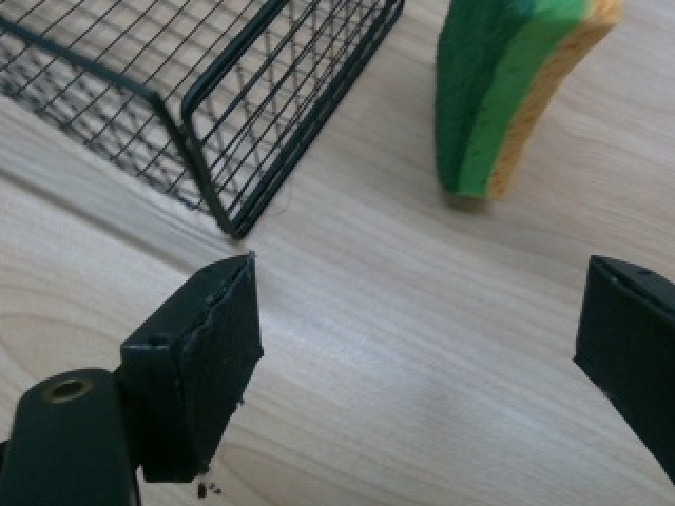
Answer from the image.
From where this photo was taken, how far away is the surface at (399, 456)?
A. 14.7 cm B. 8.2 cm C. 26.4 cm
A
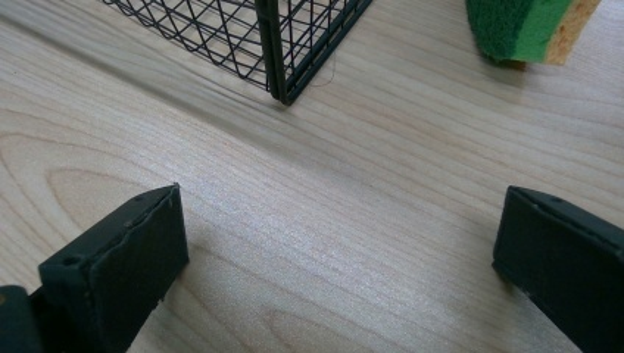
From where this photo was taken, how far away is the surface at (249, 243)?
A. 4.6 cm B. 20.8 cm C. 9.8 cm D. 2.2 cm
C
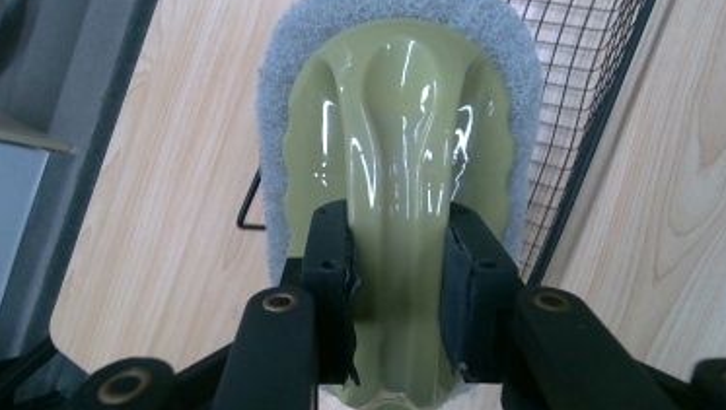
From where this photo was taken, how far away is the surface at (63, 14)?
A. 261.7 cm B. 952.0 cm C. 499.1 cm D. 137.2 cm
D
